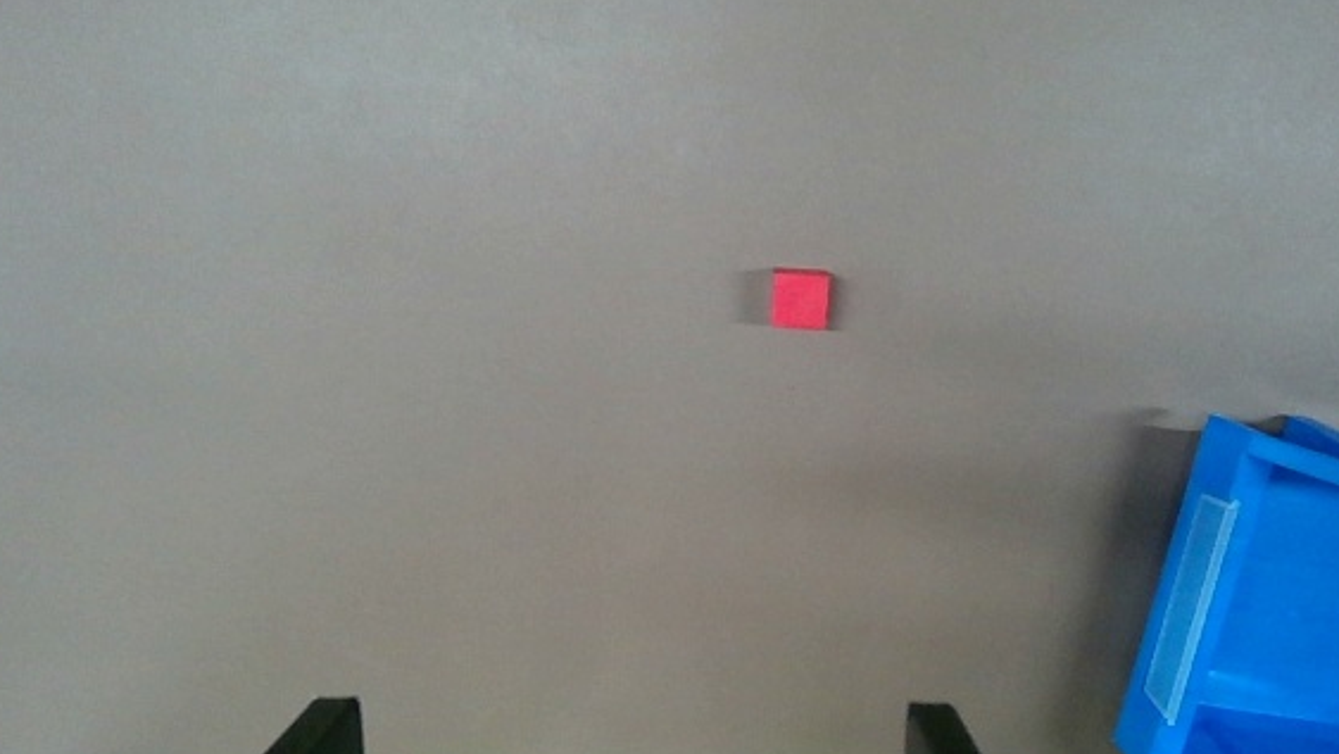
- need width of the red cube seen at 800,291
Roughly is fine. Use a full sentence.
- From the image, the width of the red cube seen at 800,291 is estimated at 37 millimetres.
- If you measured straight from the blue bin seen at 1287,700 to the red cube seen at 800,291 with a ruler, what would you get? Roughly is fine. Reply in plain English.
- Straight-line distance, the blue bin seen at 1287,700 to the red cube seen at 800,291: 446 millimetres.
